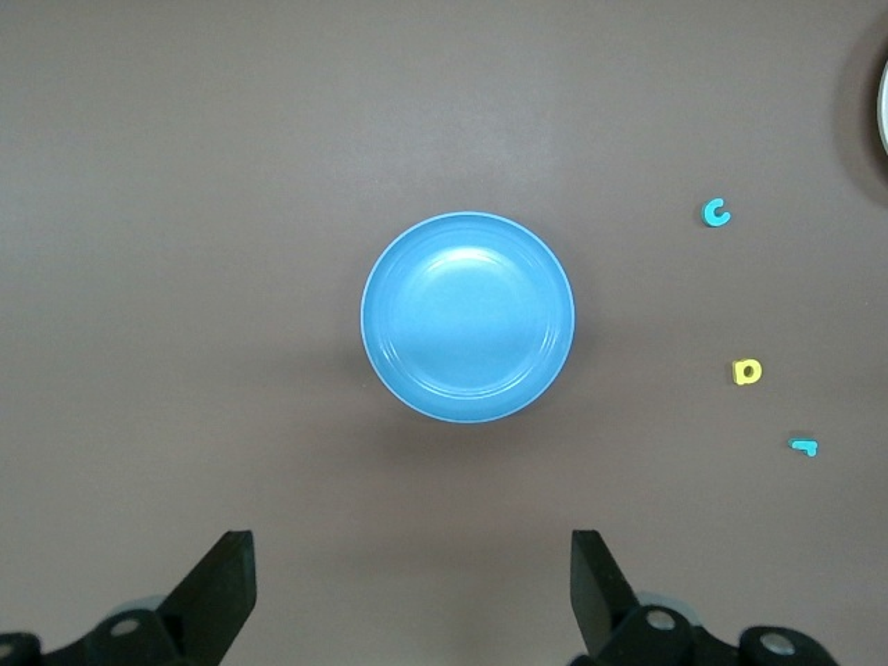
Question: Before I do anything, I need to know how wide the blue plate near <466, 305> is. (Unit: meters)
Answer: 0.198 m

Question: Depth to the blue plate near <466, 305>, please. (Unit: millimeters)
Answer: 515 mm

